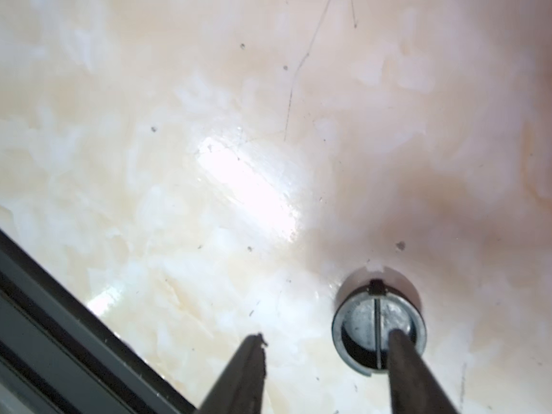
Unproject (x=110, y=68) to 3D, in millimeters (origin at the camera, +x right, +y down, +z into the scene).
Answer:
(-65, -52, 134)

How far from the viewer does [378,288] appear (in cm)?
12.4

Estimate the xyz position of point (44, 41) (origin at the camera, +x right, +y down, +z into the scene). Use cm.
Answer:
(-9.2, -6.3, 13.9)

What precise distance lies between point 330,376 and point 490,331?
6.7 centimetres

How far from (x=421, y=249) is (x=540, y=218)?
4.3cm

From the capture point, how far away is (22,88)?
0.15 metres

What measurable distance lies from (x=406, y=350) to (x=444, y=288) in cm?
4.7

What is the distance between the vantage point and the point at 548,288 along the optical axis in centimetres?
10.9

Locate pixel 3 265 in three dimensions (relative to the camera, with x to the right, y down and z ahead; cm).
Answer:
(-12.2, 2.3, 17.1)

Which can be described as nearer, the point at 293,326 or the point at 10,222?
the point at 293,326

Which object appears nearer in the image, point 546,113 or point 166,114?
point 546,113

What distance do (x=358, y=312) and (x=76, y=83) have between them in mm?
142

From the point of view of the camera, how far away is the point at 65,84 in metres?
0.14

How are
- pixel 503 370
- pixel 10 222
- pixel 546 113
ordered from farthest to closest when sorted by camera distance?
pixel 10 222 > pixel 503 370 > pixel 546 113

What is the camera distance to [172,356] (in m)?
0.16

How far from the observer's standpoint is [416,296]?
12.4 centimetres

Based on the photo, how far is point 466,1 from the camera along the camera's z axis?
0.304ft

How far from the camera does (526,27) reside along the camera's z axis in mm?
90

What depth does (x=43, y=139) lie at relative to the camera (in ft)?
0.49

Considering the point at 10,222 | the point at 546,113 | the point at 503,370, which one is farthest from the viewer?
the point at 10,222

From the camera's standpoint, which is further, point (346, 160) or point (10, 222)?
point (10, 222)

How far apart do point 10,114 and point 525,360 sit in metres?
0.23

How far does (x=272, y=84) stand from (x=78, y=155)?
0.292 feet
